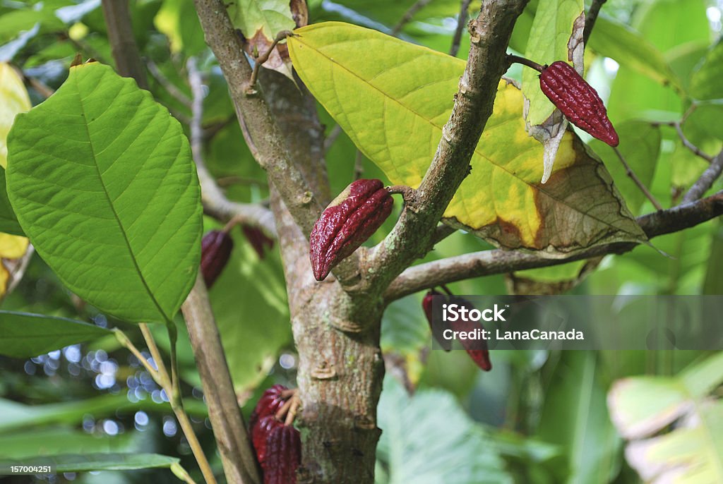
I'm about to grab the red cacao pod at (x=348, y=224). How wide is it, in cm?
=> 5.8
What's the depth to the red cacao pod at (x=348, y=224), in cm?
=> 110.8
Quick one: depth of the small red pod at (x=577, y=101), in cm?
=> 103.9
